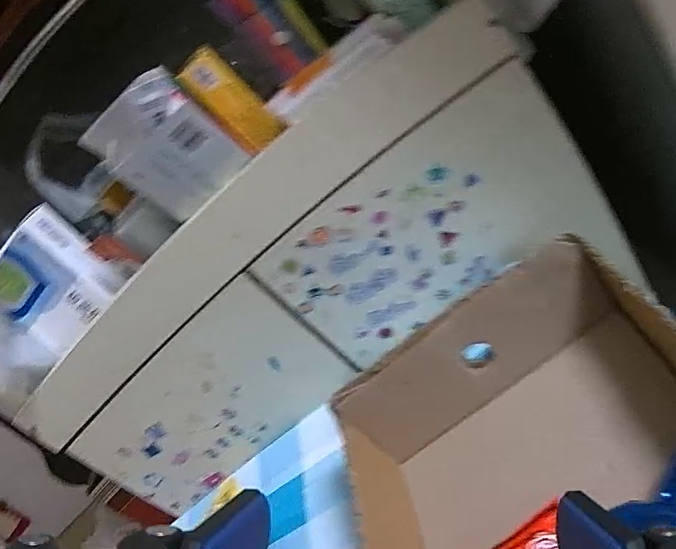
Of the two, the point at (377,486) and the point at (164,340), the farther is the point at (164,340).
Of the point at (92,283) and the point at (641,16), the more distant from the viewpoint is the point at (92,283).
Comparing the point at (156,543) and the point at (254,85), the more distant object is the point at (254,85).
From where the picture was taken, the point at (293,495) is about 0.468 metres away.
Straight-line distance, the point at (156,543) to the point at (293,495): 0.408 metres.
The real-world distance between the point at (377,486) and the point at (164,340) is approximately 0.231 metres.
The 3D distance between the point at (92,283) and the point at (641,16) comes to 0.477 metres.
